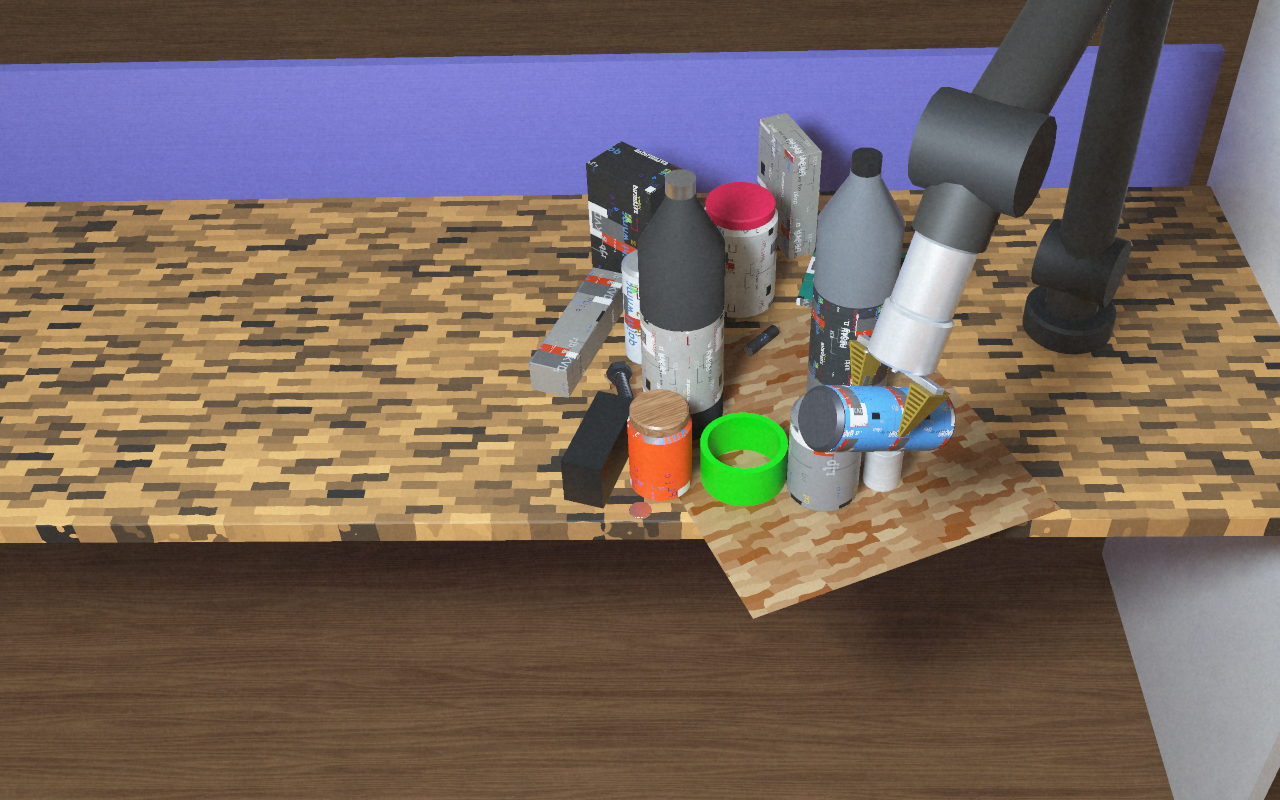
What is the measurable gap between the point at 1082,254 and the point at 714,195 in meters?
0.416

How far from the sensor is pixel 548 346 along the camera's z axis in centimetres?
161.2

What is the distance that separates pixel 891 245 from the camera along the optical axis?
4.666 feet

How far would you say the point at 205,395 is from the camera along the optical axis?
64.13 inches

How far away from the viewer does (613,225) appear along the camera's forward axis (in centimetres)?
169.7

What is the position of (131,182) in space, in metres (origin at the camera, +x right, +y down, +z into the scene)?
(-0.732, -0.313, 2.047)

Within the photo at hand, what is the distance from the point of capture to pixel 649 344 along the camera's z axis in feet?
4.850

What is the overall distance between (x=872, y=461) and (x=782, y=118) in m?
0.505

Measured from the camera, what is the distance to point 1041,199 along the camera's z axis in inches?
73.56

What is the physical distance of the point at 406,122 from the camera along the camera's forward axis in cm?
197.2

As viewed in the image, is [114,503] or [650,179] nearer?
[114,503]

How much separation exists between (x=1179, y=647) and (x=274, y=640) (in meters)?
1.386

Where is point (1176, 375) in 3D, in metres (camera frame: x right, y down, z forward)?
(0.606, -0.028, 1.606)

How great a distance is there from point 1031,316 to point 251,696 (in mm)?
1330

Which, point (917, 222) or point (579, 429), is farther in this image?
point (579, 429)

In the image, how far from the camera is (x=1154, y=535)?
57.68 inches

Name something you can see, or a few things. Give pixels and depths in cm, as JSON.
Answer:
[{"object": "jar", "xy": [660, 445], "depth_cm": 142.3}, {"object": "box", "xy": [790, 181], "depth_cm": 171.4}]

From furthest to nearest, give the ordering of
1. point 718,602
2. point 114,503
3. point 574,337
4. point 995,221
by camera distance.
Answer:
point 718,602 > point 574,337 > point 114,503 > point 995,221
